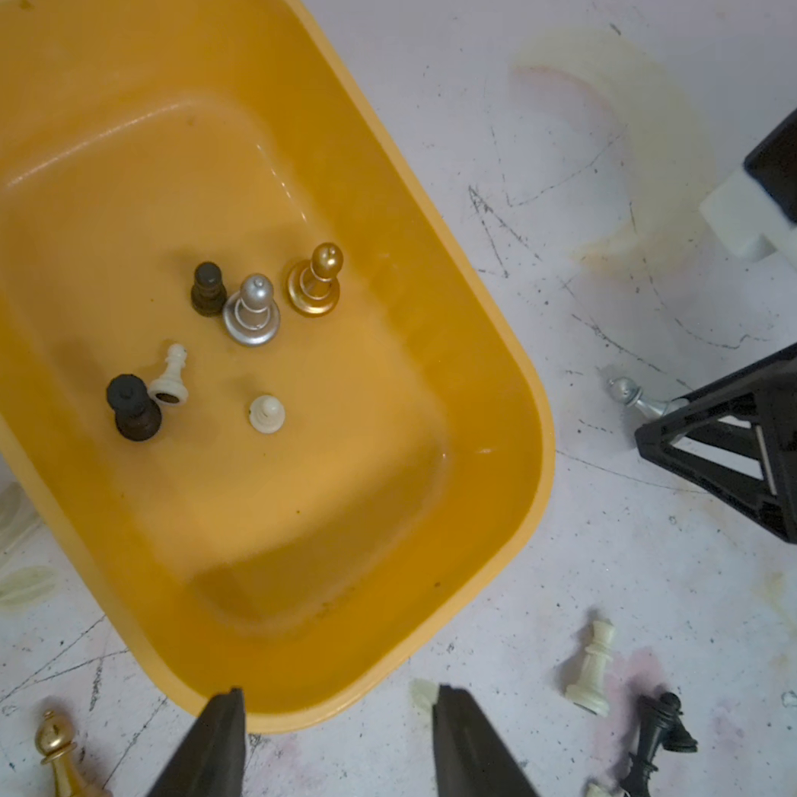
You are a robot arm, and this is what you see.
I need to point straight at the black pawn at column 139, row 414. How much left/right, how much up/down?
=> It needs 3 inches left and 0 inches up.
Does the TCP fall short of the black pawn at column 139, row 414 after 3 inches along its heading?
=> yes
